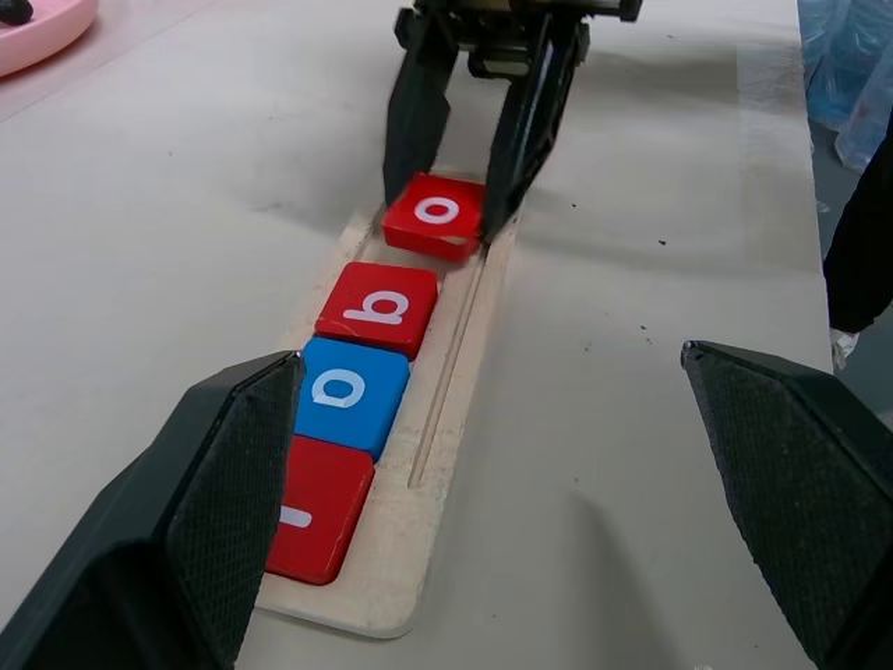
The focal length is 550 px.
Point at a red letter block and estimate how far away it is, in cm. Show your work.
Pixel: (380, 306)
Endpoints: (333, 292), (428, 317)
Size in pixels = sqrt((428 - 333)**2 + (317 - 292)**2) = 98 px
True size ~ 3.1 cm
Distance = focal length * true size / size in pixels = 550 * 3.1 / 98 = 17.4 cm
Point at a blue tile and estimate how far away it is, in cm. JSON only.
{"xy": [352, 390], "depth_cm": 14.7}
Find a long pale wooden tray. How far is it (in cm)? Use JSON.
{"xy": [373, 596], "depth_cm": 11.7}
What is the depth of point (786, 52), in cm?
30.3
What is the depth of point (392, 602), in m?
0.117
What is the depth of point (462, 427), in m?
0.145
